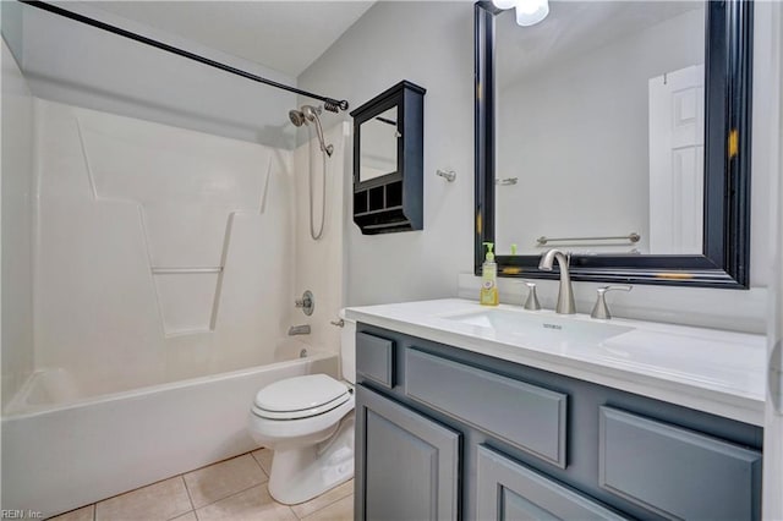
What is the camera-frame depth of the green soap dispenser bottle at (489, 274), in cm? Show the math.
Edges: (489, 242), (489, 306)
True span across the line of sight ≈ 22.9 cm
Span in the image = 306 - 242 = 64 px
Focal length ≈ 350 px
Distance = focal length * true span / span in the image = 350 * 22.9 / 64 = 125.2 cm
